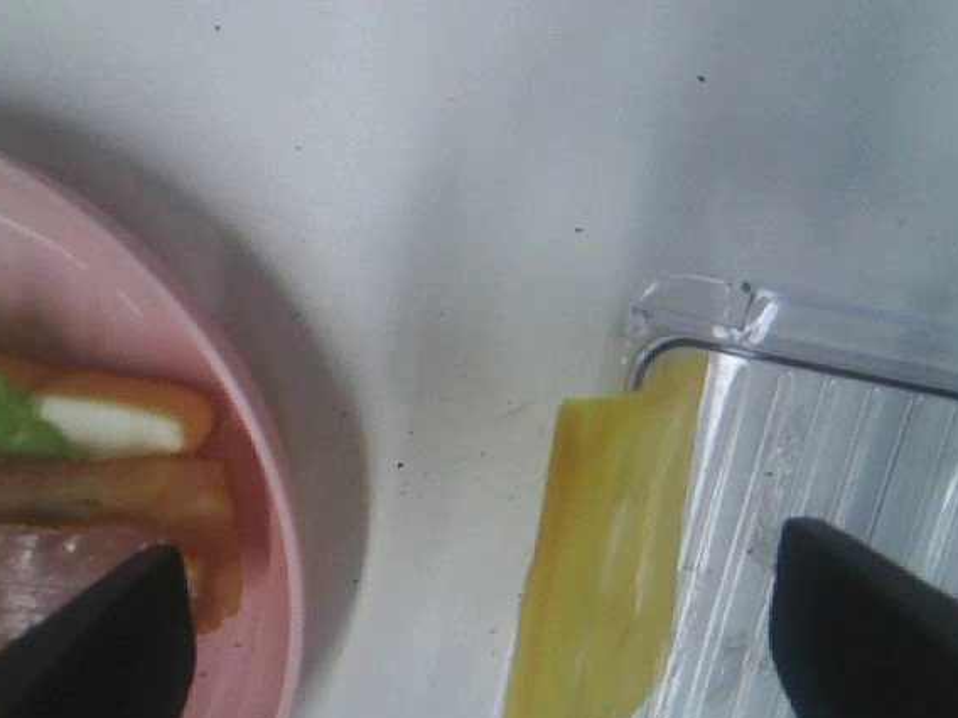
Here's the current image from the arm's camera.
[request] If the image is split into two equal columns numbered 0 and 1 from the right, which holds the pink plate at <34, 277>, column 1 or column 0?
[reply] column 1
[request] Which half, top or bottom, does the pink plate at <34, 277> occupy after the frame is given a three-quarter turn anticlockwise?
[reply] top
